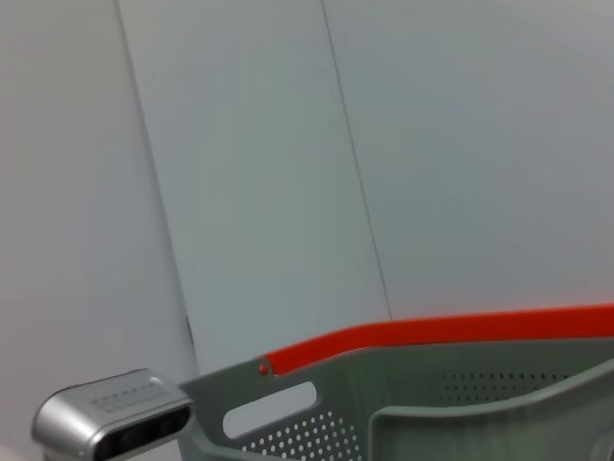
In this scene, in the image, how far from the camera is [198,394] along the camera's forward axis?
617 mm

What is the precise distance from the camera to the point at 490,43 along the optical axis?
60.4 cm

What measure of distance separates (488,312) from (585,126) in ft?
0.61

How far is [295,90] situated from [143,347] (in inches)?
17.00

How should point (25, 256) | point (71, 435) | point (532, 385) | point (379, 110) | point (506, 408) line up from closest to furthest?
point (506, 408) → point (71, 435) → point (532, 385) → point (379, 110) → point (25, 256)

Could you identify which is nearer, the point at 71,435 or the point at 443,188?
the point at 71,435

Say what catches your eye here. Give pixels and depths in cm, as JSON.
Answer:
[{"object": "bin", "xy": [442, 446], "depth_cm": 34.3}]

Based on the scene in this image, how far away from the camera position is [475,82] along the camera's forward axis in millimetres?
621

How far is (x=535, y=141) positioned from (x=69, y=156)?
2.051 ft

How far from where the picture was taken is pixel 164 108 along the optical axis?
38.62 inches

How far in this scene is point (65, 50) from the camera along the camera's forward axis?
3.151 ft

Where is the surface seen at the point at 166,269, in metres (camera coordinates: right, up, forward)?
(-0.203, -0.056, 1.016)

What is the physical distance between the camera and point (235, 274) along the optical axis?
92.8 centimetres

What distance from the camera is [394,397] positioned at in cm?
70.3

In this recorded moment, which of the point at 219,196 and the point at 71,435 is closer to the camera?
the point at 71,435

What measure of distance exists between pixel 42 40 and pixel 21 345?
1.317 ft

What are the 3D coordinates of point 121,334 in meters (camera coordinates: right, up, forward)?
(-0.256, -0.144, 0.969)

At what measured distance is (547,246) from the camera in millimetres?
593
